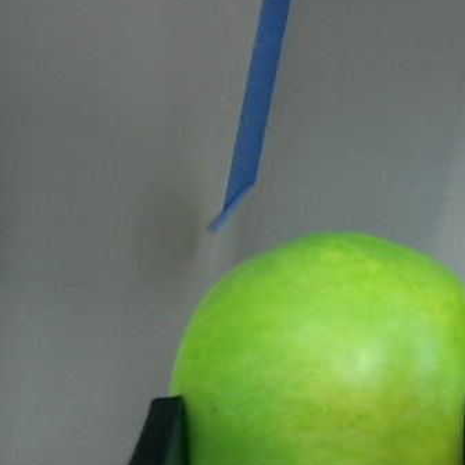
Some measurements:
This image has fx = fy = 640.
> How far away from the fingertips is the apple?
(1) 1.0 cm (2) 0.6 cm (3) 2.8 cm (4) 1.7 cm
3
